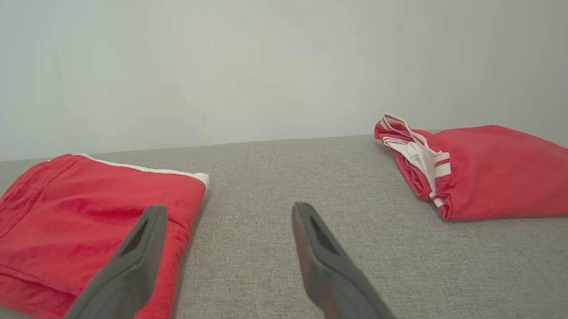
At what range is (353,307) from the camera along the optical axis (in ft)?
0.229

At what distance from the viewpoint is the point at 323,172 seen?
36.9 centimetres

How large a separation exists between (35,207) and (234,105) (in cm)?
45.3

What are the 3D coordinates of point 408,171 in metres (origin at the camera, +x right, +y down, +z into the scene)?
(0.133, 0.014, 0.357)

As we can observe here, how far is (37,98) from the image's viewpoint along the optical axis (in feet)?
2.037

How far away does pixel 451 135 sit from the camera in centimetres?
39.5

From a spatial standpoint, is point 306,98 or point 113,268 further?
point 306,98

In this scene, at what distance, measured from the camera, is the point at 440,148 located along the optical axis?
1.173ft

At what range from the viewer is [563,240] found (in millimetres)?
268

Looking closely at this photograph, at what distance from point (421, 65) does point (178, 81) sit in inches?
17.92

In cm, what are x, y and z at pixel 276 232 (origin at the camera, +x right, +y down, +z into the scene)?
(-0.6, 6.4, 27.1)

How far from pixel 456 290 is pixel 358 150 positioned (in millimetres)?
239

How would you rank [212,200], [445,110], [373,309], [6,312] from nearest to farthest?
[373,309] → [6,312] → [212,200] → [445,110]

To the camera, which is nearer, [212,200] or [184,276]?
[184,276]

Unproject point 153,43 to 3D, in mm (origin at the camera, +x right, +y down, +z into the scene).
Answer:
(-244, -219, 595)

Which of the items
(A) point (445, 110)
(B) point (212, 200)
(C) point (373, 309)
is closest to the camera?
(C) point (373, 309)

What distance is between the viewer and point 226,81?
0.627 metres

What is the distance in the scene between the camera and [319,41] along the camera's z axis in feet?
1.998

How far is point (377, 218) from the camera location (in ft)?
0.949

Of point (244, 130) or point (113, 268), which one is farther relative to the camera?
point (244, 130)

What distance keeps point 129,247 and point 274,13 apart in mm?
577

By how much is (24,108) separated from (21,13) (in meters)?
0.188

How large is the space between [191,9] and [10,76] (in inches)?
16.19
